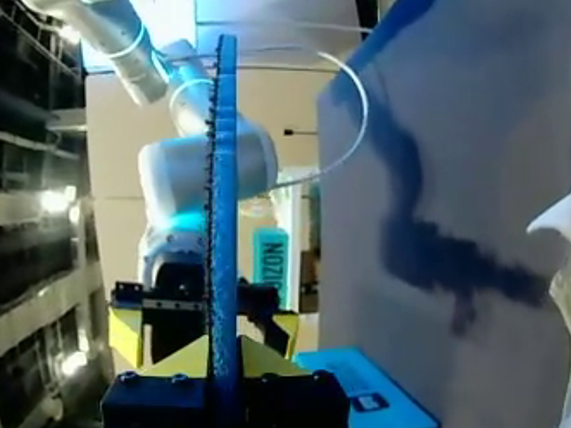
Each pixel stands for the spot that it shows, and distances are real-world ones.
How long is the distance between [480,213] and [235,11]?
7.192 ft

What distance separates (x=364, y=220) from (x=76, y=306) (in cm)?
679.3

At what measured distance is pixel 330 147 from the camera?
0.958m

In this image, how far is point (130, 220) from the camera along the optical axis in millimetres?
2219

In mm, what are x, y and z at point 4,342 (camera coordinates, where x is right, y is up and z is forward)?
(-3904, -1931, 3825)

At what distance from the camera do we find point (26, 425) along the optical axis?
3934 mm

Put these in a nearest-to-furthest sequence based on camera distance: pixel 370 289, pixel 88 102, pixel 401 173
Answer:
pixel 401 173 → pixel 370 289 → pixel 88 102

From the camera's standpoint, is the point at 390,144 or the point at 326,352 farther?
the point at 326,352

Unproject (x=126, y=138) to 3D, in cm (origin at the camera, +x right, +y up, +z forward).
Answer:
(-96.5, 46.2, 205.2)

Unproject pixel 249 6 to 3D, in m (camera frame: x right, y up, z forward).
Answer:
(-0.193, 1.346, 2.088)

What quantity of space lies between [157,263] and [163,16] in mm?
1791

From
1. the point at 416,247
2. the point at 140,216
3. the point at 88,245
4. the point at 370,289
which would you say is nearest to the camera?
the point at 416,247

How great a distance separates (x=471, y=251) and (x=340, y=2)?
236.4 cm

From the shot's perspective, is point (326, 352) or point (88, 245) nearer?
point (326, 352)

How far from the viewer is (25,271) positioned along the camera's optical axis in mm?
4501

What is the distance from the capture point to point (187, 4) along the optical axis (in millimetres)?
1628

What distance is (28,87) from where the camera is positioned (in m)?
4.344

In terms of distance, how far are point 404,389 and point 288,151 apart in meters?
1.815

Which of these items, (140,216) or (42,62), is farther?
(42,62)

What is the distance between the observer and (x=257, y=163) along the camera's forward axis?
492mm

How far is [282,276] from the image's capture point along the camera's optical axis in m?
1.854

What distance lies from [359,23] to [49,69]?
17.154ft

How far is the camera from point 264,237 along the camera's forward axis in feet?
6.040
